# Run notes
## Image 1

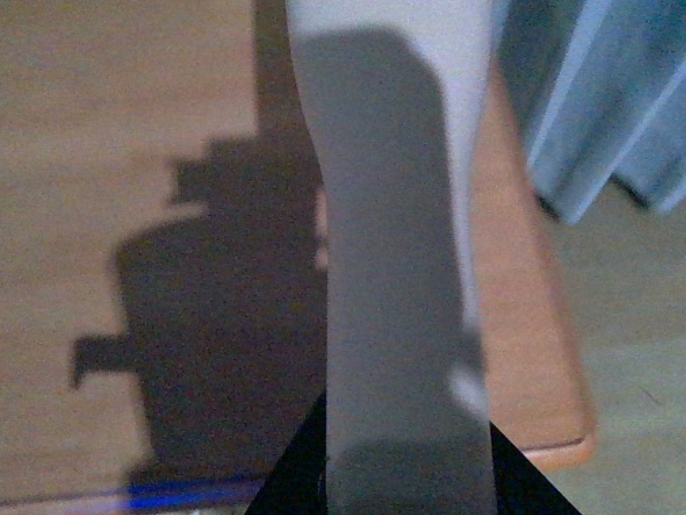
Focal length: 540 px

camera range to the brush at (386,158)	3.4 inches
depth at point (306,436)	3.3 inches
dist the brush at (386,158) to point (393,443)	1.7 inches
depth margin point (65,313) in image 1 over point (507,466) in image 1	6.3 inches
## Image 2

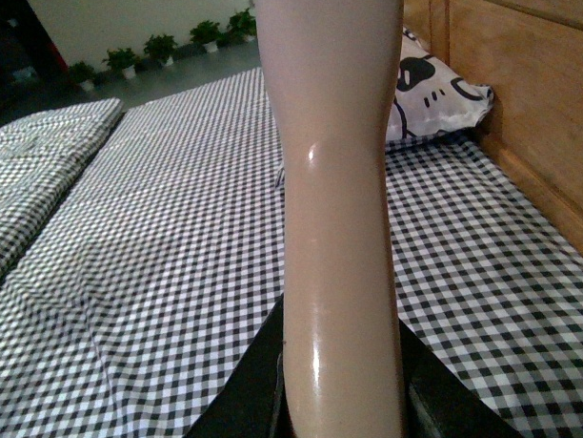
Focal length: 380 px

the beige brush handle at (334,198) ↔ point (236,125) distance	42.0 inches
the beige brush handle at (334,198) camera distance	3.3 inches
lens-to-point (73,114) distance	56.1 inches
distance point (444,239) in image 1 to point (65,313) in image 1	8.1 inches
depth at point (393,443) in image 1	2.8 inches
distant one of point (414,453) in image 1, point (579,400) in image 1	point (579,400) in image 1
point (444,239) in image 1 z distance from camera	3.3 inches
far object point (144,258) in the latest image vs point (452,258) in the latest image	point (144,258) in the latest image
